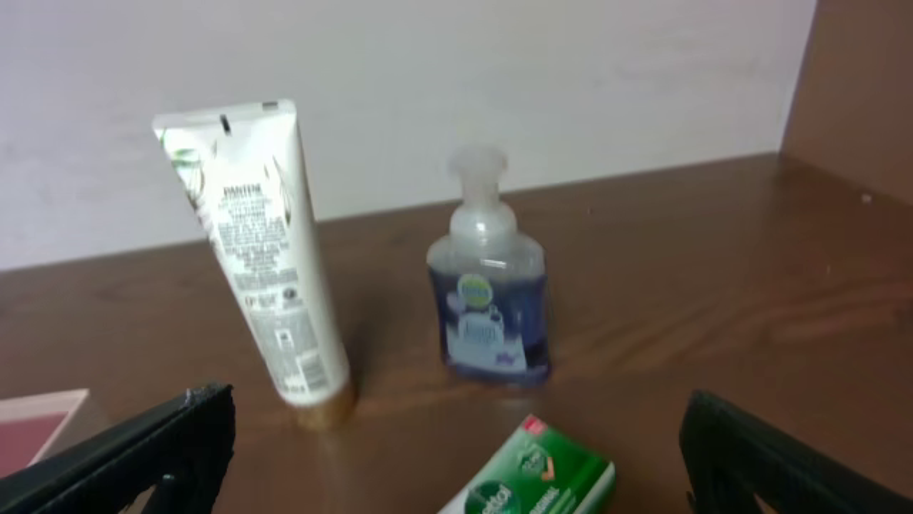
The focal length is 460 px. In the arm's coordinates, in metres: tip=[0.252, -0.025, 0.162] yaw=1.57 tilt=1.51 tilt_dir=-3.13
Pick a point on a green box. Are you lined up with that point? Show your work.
Green box: at (535, 484)
Where the gripper would land if lowered straight down: below the picture
Gap right in the picture ≈ 0.019 m
Gap up in the picture ≈ 0.074 m
Picture right, in the arm's axes = (cos(yaw), sin(yaw)) = (cos(1.57), sin(1.57)) = (0.001, 1.000)
Picture up, in the arm's axes = (-sin(yaw), cos(yaw)) = (-1.000, 0.001)
Move = gap right · picture right + gap up · picture up = 0.019 · (0.001, 1.000) + 0.074 · (-1.000, 0.001) = (-0.074, 0.019) m
Goal = tip + move = (0.252, -0.025) + (-0.074, 0.019) = (0.178, -0.006) m
Distance to move = √((-0.074)² + 0.019²) = 0.076 m
Lined up (within 0.02 m)? 0.076 ≥ 0.02, so no
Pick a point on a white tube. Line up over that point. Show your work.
White tube: at (264, 244)
Where the gripper would land if lowered straight down: below the picture
Gap right in the picture ≈ -0.107 m
Gap up in the picture ≈ 0.155 m
Picture right, in the arm's axes = (cos(yaw), sin(yaw)) = (cos(1.57), sin(1.57)) = (0.001, 1.000)
Picture up, in the arm's axes = (-sin(yaw), cos(yaw)) = (-1.000, 0.001)
Move = gap right · picture right + gap up · picture up = -0.107 · (0.001, 1.000) + 0.155 · (-1.000, 0.001) = (-0.155, -0.107) m
Goal = tip + move = (0.252, -0.025) + (-0.155, -0.107) = (0.097, -0.132) m
Distance to move = √((-0.155)² + (-0.107)²) = 0.188 m
Lined up already (within 0.02 m)? 0.188 ≥ 0.02, so no
